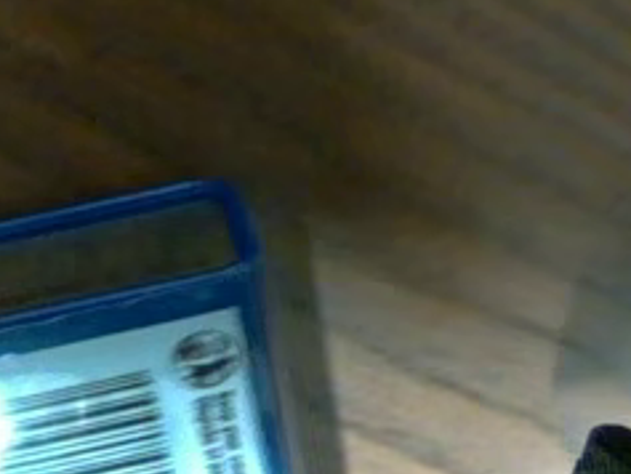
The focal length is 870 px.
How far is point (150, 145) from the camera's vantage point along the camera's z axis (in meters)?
0.091

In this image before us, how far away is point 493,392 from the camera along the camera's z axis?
11.7 centimetres

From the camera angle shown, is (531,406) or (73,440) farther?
(531,406)

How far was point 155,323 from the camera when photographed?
0.074 meters

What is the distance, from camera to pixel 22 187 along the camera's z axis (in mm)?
89

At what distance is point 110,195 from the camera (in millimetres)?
92

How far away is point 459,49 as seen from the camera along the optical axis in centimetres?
9.4

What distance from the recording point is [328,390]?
4.37 inches

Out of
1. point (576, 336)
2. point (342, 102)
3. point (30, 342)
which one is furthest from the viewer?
point (576, 336)

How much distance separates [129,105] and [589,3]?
1.93 inches

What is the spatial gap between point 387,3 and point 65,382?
0.162ft

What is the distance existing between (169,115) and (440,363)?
0.047 meters

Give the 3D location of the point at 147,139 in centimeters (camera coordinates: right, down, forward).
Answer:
(-1.8, -1.0, 9.0)

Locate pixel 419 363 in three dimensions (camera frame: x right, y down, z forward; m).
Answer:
(0.012, 0.015, 0.112)

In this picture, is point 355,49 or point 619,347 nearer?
point 355,49

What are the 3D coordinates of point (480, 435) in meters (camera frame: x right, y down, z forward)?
(0.020, 0.025, 0.120)

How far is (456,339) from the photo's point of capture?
112mm

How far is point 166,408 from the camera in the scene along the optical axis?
78mm

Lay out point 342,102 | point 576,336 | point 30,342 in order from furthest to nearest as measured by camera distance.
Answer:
point 576,336 > point 342,102 > point 30,342

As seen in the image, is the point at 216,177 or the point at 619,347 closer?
the point at 216,177

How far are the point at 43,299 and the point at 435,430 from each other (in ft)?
0.197

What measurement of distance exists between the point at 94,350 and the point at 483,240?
0.050 metres
